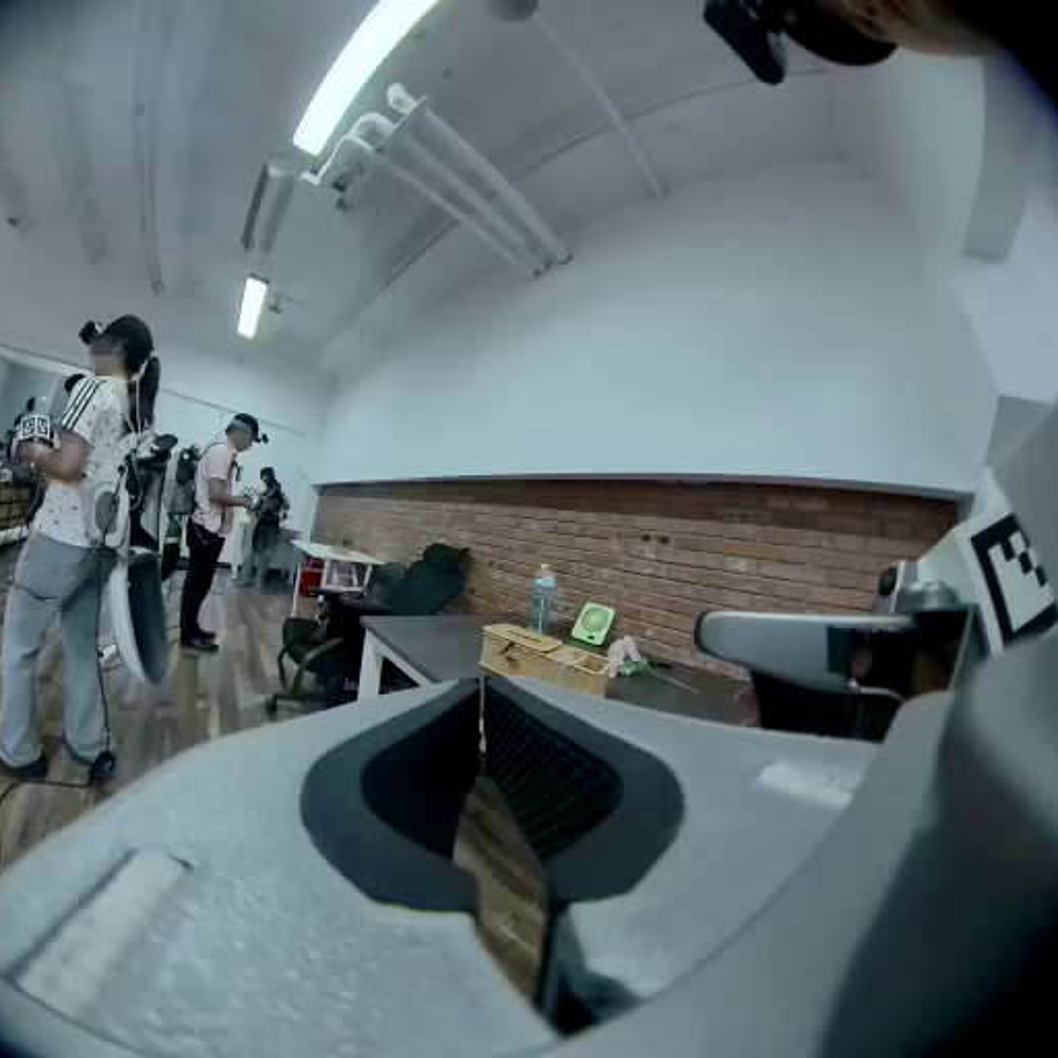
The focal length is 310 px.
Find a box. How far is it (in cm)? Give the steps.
Location: (550, 654)
Opposite edges: (481, 646), (609, 672)
Size in the image = √((609 - 481)² + (672 - 646)²) = 131 px
True size ≈ 31.7 cm
Distance = focal length · true size / size in the image = 310 · 31.7 / 131 = 75.0 cm
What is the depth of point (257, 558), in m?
3.25
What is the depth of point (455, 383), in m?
2.06
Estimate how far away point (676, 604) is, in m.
1.04
